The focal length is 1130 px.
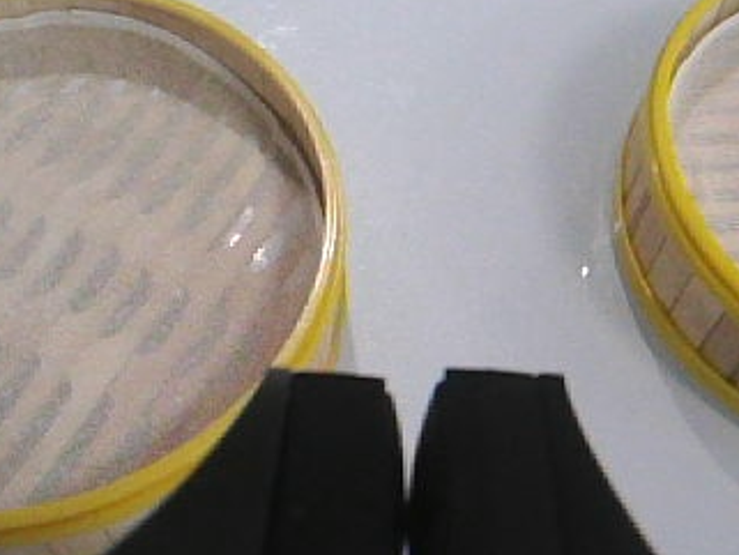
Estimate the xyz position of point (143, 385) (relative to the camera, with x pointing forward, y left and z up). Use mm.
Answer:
(408, 80, -38)

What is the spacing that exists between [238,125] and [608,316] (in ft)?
0.553

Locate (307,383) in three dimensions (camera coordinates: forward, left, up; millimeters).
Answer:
(112, 6, -10)

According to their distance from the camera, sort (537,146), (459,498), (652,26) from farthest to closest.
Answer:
(652,26)
(537,146)
(459,498)

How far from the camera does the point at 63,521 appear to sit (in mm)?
359

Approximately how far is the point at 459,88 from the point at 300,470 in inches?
16.80

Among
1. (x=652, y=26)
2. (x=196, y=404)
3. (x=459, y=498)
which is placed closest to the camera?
(x=459, y=498)

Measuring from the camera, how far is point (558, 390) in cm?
11.4

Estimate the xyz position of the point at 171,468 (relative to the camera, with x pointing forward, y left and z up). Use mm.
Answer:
(368, 63, -61)

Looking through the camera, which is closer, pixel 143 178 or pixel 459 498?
pixel 459 498

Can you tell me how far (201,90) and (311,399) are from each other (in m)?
0.367

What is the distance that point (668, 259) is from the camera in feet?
1.371

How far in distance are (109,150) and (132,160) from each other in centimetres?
1.0

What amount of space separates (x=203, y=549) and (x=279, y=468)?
14 mm

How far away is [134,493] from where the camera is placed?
1.199ft

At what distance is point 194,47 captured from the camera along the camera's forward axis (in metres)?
0.456

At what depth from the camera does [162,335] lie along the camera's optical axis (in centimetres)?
41.9

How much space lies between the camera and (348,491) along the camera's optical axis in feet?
0.313

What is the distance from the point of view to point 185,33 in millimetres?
453

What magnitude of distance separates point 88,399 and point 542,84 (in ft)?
0.804

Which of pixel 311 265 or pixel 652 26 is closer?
pixel 311 265

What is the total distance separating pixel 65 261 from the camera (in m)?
0.436
